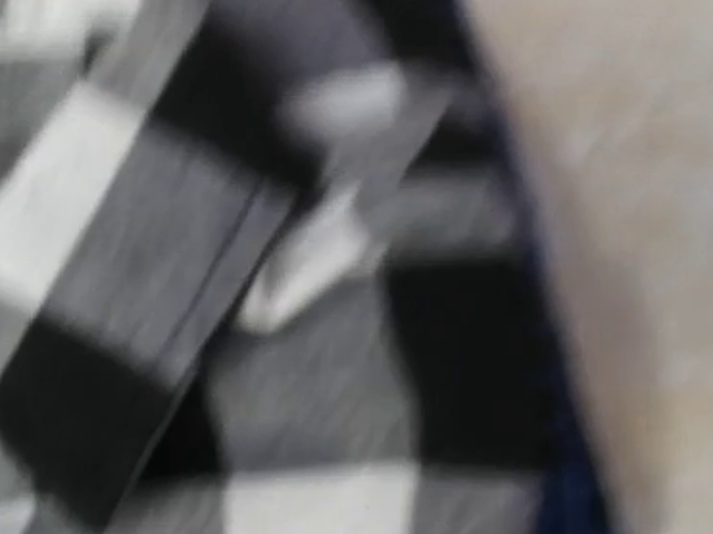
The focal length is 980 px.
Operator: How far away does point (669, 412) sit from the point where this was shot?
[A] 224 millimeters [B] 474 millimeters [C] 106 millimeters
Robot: A
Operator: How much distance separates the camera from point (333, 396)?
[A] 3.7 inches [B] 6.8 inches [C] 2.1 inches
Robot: B
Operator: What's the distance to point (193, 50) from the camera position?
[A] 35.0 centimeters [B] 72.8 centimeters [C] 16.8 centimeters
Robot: C
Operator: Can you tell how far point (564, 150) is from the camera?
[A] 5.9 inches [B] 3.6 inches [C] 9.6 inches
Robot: C
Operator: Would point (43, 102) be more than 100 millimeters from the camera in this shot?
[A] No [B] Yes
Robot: B
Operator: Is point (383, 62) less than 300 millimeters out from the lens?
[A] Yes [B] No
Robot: A
